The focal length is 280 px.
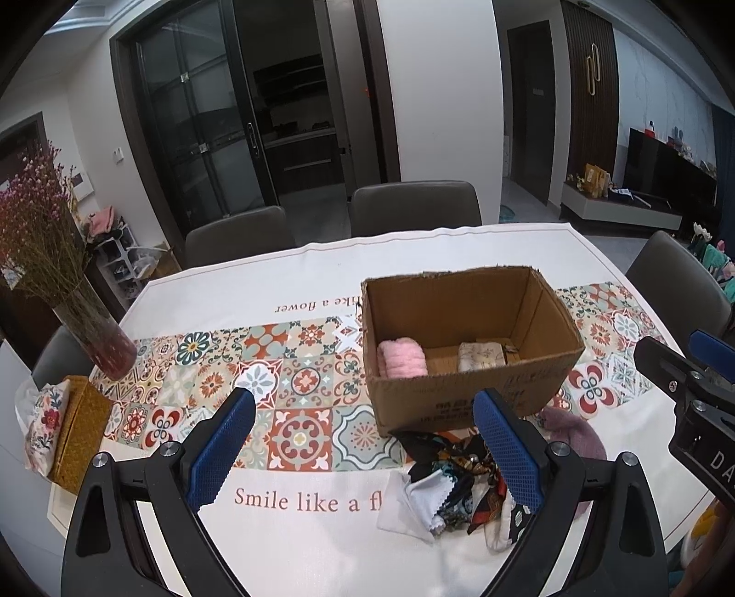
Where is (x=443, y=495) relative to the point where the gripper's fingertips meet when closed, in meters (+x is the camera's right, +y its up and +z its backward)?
(0.085, -0.162, -0.119)

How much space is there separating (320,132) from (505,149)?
2376mm

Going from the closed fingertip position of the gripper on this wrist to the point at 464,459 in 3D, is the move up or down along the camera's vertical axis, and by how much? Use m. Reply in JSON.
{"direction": "down", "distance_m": 0.127}

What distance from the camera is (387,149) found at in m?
1.292

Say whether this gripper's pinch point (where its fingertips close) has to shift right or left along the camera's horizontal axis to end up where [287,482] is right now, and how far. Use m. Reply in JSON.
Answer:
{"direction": "left", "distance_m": 0.103}

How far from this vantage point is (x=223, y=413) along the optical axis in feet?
0.288

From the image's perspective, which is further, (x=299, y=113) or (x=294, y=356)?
(x=299, y=113)

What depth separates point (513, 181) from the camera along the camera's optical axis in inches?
123.44

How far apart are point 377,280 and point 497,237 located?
0.508m

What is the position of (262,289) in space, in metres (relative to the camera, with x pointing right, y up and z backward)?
(-0.247, 0.057, -0.653)

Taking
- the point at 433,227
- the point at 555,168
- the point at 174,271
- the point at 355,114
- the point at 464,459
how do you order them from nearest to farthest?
the point at 464,459 < the point at 433,227 < the point at 355,114 < the point at 174,271 < the point at 555,168

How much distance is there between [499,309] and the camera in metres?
0.385

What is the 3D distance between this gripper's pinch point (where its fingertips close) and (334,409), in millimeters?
292

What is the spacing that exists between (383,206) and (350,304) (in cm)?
35.8

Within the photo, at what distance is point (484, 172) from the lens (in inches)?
53.57

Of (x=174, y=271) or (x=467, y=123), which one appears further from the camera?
(x=174, y=271)

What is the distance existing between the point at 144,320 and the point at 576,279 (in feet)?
3.796

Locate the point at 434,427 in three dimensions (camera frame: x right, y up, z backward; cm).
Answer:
(8.9, -14.6, -33.2)

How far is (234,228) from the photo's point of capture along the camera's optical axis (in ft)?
2.527

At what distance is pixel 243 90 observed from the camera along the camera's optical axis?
107.7 cm

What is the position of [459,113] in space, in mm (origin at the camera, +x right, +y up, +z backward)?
(488, 1025, -1132)

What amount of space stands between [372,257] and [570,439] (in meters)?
0.569

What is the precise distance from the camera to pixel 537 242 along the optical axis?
65.4cm

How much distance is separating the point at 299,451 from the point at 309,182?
3.512m

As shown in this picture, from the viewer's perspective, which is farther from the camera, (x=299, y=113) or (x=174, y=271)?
(x=299, y=113)

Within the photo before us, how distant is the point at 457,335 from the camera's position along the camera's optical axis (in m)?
0.425

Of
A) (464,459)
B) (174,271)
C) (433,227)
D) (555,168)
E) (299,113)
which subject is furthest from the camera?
(299,113)
